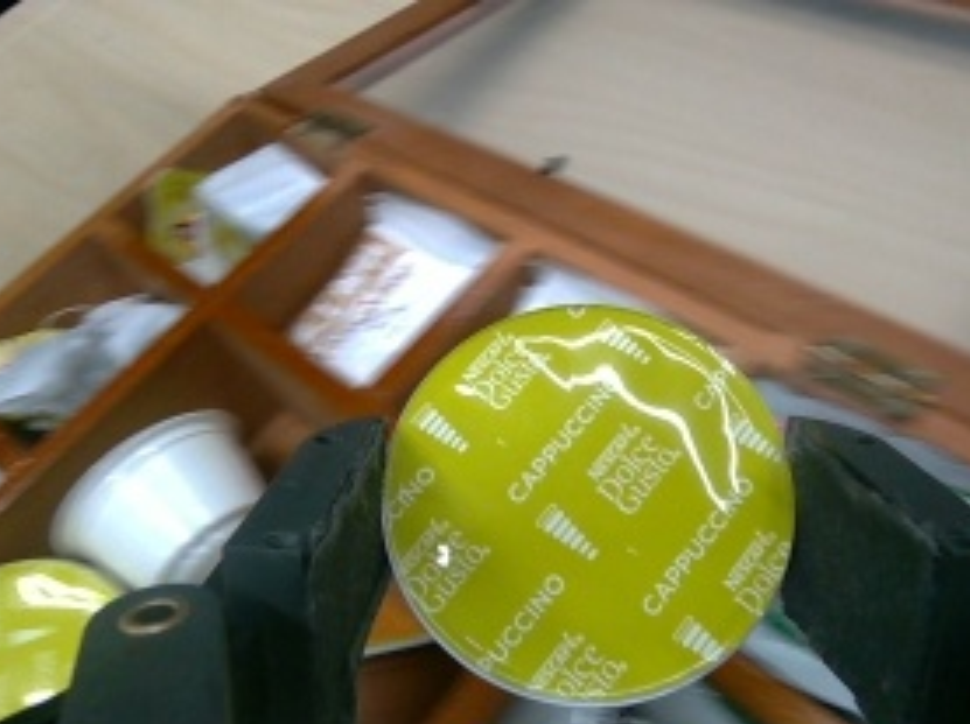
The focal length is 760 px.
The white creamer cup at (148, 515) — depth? It's about 18.2 cm away.
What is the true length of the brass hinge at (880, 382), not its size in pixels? Looks like 2.6 cm.
